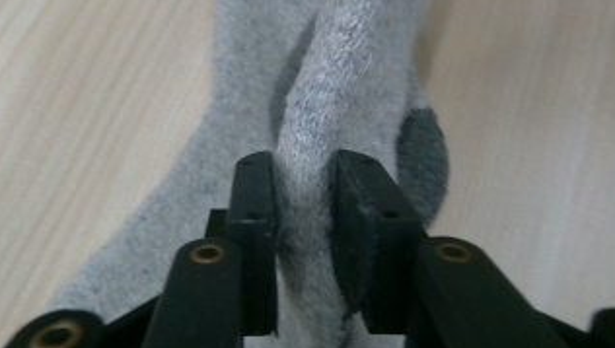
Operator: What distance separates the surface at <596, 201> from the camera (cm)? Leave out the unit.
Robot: 18.5
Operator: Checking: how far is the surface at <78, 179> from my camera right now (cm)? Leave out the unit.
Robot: 17.1
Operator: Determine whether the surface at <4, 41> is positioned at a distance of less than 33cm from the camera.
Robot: Yes.
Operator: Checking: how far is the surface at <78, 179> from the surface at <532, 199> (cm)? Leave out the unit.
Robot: 19.0
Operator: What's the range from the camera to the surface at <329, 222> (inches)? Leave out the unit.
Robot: 4.3
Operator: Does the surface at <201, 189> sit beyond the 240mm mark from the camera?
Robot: No.
